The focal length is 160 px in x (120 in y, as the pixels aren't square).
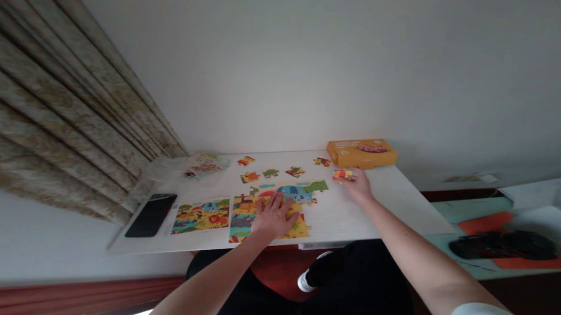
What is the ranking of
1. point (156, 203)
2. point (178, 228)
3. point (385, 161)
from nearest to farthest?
point (178, 228)
point (156, 203)
point (385, 161)

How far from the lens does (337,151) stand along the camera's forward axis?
0.61 m

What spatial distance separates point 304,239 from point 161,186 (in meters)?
0.50

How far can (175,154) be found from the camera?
65.4 centimetres

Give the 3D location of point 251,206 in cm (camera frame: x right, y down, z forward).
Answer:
(-8.8, 20.2, 47.9)

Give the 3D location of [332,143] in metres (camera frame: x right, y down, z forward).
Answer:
(0.213, -0.075, 0.662)

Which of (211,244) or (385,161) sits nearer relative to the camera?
(211,244)

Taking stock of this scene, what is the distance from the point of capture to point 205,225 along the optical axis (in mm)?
432

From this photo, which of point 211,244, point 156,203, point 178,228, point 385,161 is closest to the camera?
point 211,244

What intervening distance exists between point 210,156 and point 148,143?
199 mm

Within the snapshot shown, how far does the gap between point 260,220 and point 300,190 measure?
0.18 meters

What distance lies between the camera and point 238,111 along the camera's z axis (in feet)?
3.15

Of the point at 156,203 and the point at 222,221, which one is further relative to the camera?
the point at 156,203

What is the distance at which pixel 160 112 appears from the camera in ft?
1.68

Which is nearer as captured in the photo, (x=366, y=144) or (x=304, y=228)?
(x=304, y=228)

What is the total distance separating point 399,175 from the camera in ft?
1.89

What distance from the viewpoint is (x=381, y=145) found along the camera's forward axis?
0.64 m

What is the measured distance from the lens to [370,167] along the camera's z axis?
2.005 feet

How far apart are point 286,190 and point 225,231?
0.24 m

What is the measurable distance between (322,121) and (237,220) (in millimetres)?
718

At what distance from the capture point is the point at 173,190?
1.726 feet

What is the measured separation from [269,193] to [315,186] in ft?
0.53

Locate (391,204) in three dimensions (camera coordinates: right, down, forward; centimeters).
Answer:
(35.0, 20.0, 49.6)
